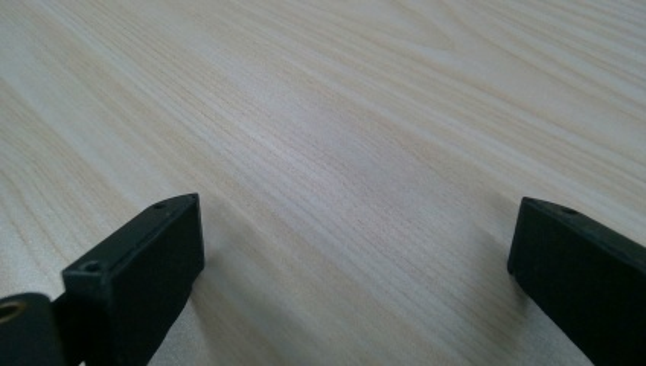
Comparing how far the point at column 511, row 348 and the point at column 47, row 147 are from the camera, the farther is the point at column 47, row 147.
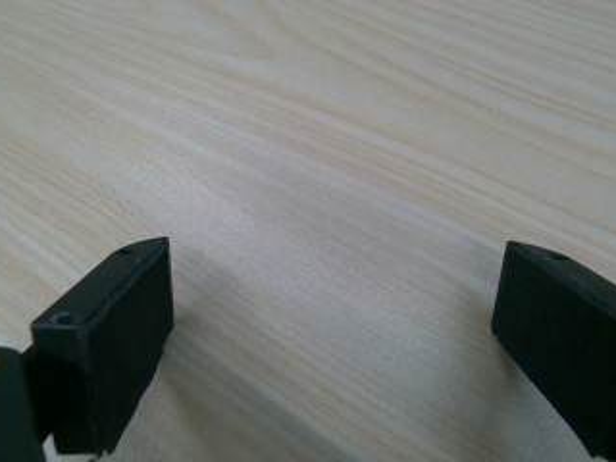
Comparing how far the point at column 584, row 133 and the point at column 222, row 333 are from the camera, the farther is the point at column 584, row 133.
